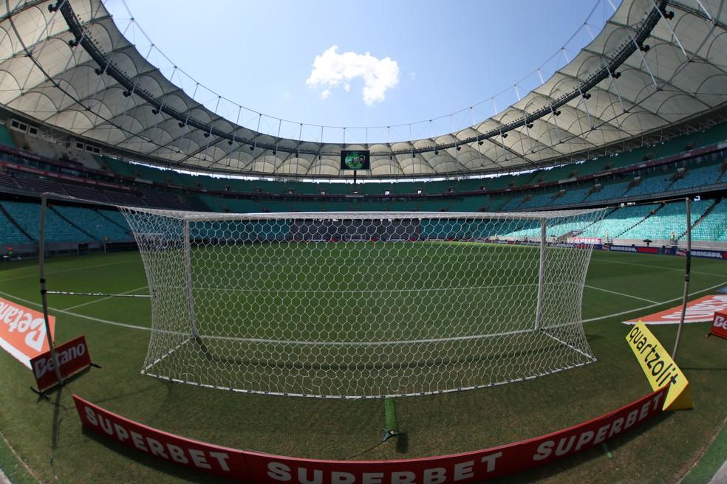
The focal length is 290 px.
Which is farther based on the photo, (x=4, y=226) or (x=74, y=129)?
(x=74, y=129)

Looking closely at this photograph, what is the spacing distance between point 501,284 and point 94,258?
25.4 meters

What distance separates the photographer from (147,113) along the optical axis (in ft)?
86.4

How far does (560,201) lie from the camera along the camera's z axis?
3659 cm

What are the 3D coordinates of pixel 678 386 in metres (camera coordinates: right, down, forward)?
(3.39, 1.55, 3.07)

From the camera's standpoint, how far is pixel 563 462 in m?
2.43

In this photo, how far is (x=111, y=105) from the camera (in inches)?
925

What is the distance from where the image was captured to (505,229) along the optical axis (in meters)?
7.08

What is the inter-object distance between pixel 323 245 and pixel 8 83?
23.0 metres

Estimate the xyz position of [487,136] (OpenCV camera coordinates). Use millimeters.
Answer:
(14447, -12377, 33281)

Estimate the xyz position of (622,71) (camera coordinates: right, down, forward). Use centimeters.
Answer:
(1869, -1229, 2058)

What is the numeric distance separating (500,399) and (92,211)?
36432mm

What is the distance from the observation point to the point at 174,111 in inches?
1069

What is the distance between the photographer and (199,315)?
6.57 m

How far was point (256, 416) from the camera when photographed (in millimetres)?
3012

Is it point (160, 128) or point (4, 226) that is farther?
point (160, 128)

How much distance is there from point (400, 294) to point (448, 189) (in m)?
44.5

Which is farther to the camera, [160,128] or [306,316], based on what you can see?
[160,128]

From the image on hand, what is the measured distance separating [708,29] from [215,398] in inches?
1066

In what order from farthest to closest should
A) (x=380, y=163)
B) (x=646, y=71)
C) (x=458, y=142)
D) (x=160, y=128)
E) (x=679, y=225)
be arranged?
(x=380, y=163) → (x=458, y=142) → (x=160, y=128) → (x=679, y=225) → (x=646, y=71)

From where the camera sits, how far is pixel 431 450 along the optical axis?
8.34 ft

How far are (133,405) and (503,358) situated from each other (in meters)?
4.87

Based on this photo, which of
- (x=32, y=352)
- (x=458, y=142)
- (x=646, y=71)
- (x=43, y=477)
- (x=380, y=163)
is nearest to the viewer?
(x=43, y=477)
